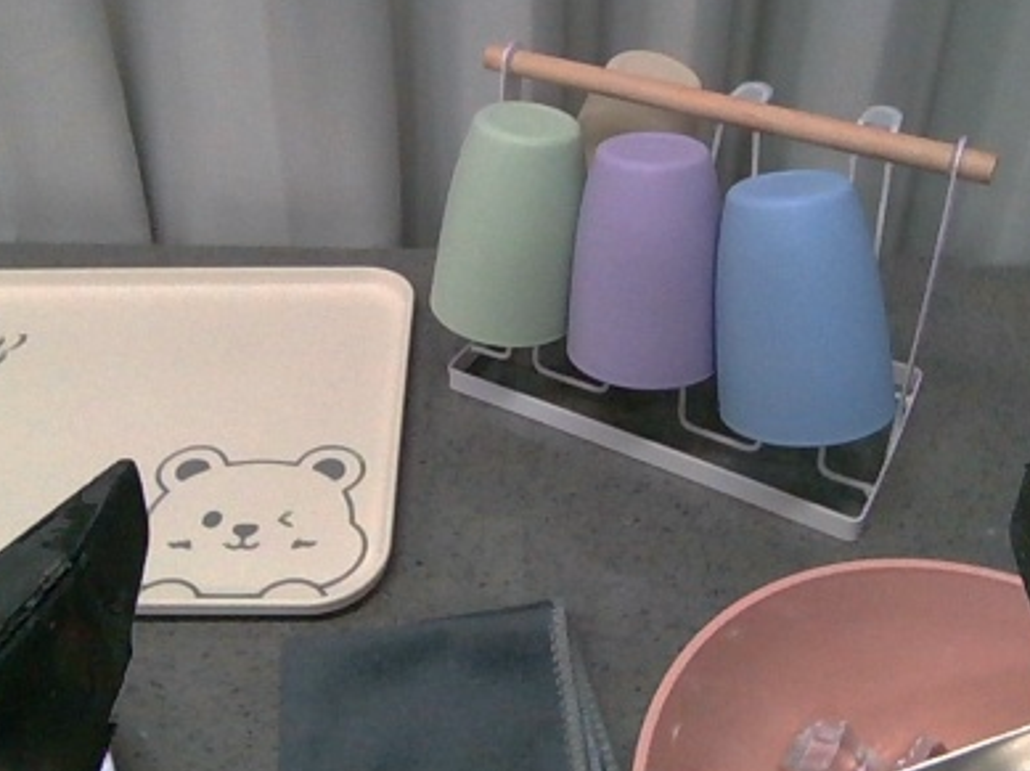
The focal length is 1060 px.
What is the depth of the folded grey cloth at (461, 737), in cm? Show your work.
Physical size ≈ 12.4 cm
Opposite edges: (279, 737), (607, 737)
Size in the image = 607 - 279 = 328 px
Distance = focal length × physical size / size in the image = 1060 × 12.4 / 328 = 40.1 cm
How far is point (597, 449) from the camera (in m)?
0.55
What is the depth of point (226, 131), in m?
0.69
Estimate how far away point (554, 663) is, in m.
0.42
